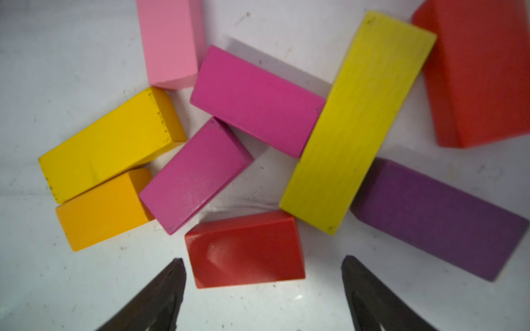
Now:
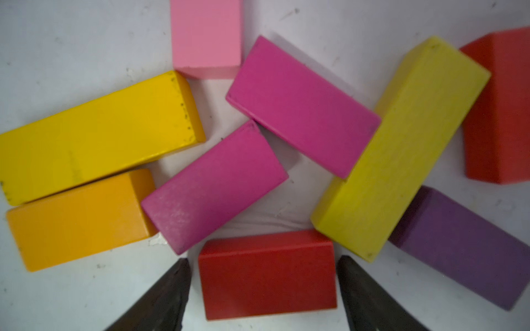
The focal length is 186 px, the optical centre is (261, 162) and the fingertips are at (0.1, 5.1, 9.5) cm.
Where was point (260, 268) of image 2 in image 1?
[234, 243]
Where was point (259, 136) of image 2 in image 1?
[219, 130]
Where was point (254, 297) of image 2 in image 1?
[233, 269]
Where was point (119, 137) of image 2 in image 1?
[119, 145]
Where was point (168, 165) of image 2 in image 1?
[160, 163]
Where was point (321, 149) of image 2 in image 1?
[273, 135]
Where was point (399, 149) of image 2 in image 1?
[347, 125]
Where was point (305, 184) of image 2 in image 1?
[273, 169]
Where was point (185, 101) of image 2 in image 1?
[161, 109]
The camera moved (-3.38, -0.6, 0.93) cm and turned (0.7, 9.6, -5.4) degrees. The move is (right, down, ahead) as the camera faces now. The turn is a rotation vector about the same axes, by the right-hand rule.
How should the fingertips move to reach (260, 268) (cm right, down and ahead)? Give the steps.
In image 1: (234, 243)
Lens distortion: small
Corrected for the turn = (234, 243) rotated by (-0.7, -9.6, 5.4) degrees = (193, 245)
Shift in x = 193 - 260 = -67 px
Pixels from centre = 193 - 261 = -68 px
Depth = (focal length * move right - pixels from centre * move ahead) / shift = (186 * (-3.38) - (-68) * 0.93) / (-67) = (-628.68 - (-63.24)) / (-67) = -565.44 / (-67) = 8.4 cm
Right of the camera: about -0.1 cm
Down from the camera: about 4.5 cm
From the fingertips = (right, down, depth) - fingertips = (-0.1, 4.5, 8.4) - (0.1, 5.1, 9.5) = (-0.2, -0.6, -1.1) cm
Between the fingers? yes
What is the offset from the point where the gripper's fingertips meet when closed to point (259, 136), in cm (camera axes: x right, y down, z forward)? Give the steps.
In image 1: (219, 130)
Lens distortion: small
Corrected for the turn = (219, 130) rotated by (-0.7, -9.6, 5.4) degrees = (188, 125)
Shift in x = 188 - 259 = -71 px
Pixels from centre = 188 - 261 = -73 px
Depth = (focal length * move right - pixels from centre * move ahead) / shift = (186 * (-3.38) - (-73) * 0.93) / (-71) = (-628.68 - (-67.89)) / (-71) = -560.79 / (-71) = 7.9 cm
Right of the camera = (x - centre x) * depth / focal length = (259 - 261) * 7.9 / 186 = -0.1 cm
Down from the camera = (y - centre y) * depth / focal length = (136 - 162) * 7.9 / 186 = -1.1 cm
From the fingertips = (right, down, depth) - fingertips = (-0.1, -1.1, 7.9) - (0.1, 5.1, 9.5) = (-0.2, -6.2, -1.6) cm
Between the fingers? no
